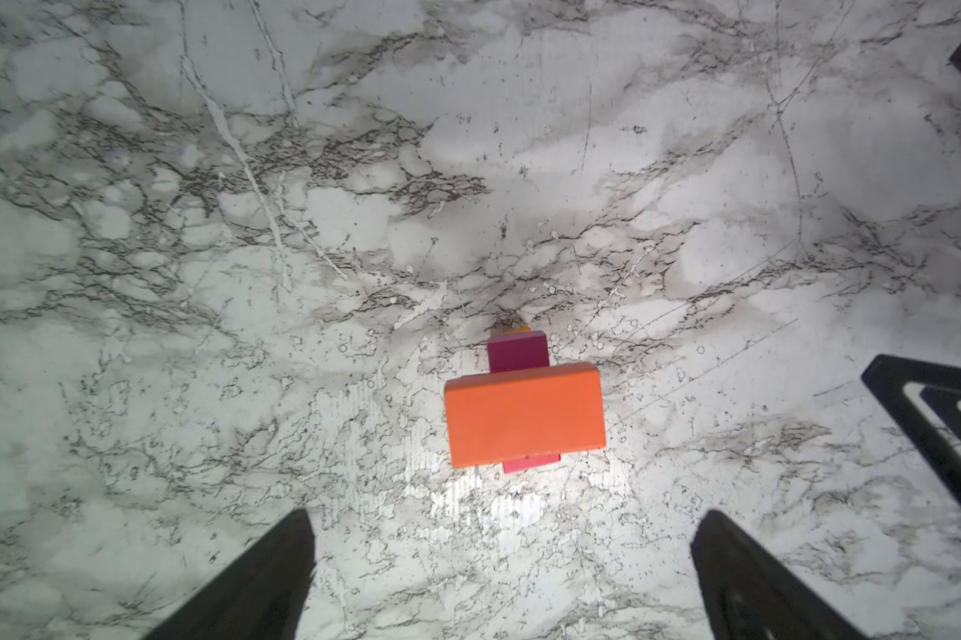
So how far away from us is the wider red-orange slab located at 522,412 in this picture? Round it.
About 15 cm
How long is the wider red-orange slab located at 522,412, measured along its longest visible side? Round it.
About 6 cm
